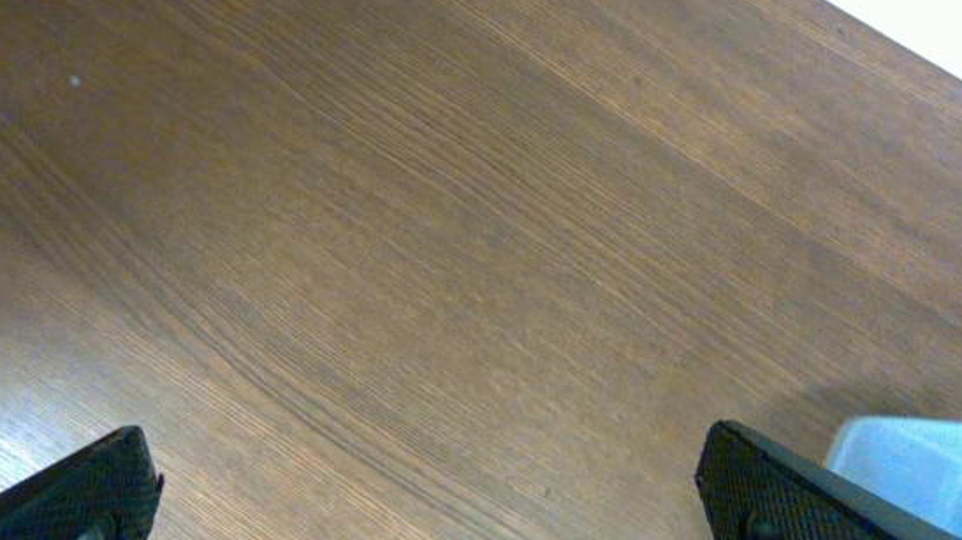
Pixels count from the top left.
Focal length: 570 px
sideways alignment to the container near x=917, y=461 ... right: 28.8 centimeters
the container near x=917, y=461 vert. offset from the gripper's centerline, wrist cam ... down: 18.8 centimeters
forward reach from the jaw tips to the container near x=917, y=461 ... 17.8 centimeters
